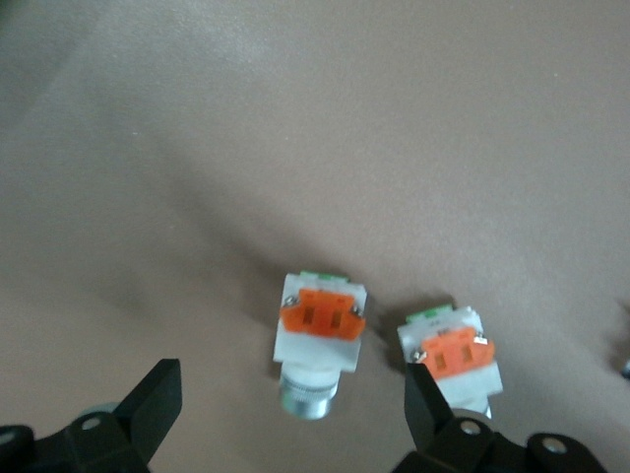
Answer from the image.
**Question:** How far into the scene is the spot at pixel (24, 330), counting from the camera?
a) 74.5 cm
b) 19.1 cm
c) 37.7 cm
**Answer:** b) 19.1 cm

**Question:** From where this photo was taken, how far away is the spot at pixel (180, 215)?
a) 18.1 cm
b) 87.5 cm
c) 39.8 cm
**Answer:** a) 18.1 cm

**Question:** Work out how far the spot at pixel (416, 273) is from the camera's viewpoint.
a) 47.3 cm
b) 11.9 cm
c) 18.9 cm
d) 29.9 cm
**Answer:** c) 18.9 cm

**Question:** Tell me how far into the scene the spot at pixel (180, 100) sits, measured from the camera.
a) 17.1 cm
b) 35.4 cm
**Answer:** a) 17.1 cm

**Question:** Say the depth of the spot at pixel (613, 311).
a) 19.3 cm
b) 40.4 cm
**Answer:** a) 19.3 cm

**Question:** Looking at this photo, what's the depth of the spot at pixel (259, 280)?
a) 18.8 cm
b) 8.8 cm
**Answer:** a) 18.8 cm

**Question:** If you measured straight from the spot at pixel (180, 215) to the spot at pixel (24, 330) with a ruler, what would you get?
a) 20.7 cm
b) 10.1 cm
**Answer:** b) 10.1 cm

**Question:** Find the distance between the spot at pixel (565, 224) and the camera.
a) 36.8 cm
b) 73.3 cm
c) 18.5 cm
**Answer:** c) 18.5 cm

